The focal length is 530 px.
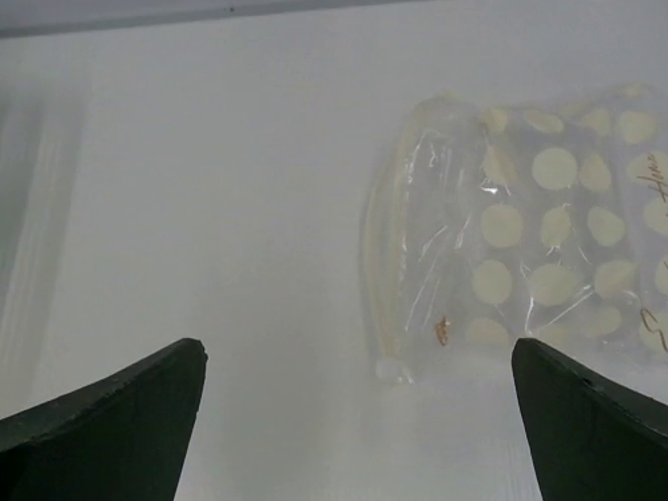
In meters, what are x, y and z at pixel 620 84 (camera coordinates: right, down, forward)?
(0.278, -0.161, 0.494)

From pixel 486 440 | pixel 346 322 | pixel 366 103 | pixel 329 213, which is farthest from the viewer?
pixel 366 103

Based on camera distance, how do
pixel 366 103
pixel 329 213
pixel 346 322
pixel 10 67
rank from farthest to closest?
pixel 10 67, pixel 366 103, pixel 329 213, pixel 346 322

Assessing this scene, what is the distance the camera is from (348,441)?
405 mm

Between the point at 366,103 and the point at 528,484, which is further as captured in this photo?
the point at 366,103

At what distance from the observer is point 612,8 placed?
532 mm

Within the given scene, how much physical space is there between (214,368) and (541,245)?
0.927ft

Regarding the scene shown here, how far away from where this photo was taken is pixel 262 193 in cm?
51.0

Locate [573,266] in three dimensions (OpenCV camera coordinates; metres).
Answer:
(0.163, 0.011, 0.344)

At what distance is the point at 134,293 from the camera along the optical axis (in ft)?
1.608

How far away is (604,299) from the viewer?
1.120 ft

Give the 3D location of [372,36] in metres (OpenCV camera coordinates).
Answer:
(0.041, -0.228, 0.567)

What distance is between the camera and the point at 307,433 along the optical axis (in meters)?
0.413

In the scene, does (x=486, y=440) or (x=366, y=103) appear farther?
(x=366, y=103)

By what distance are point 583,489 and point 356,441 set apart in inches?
12.87

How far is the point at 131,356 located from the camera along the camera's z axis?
0.466 m

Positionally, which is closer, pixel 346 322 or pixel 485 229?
pixel 485 229

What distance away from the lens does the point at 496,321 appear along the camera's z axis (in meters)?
0.351

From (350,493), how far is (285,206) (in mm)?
258

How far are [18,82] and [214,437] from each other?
474mm

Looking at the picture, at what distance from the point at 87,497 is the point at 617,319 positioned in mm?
350

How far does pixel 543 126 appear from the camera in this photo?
0.369m

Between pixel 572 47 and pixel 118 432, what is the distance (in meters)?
0.562
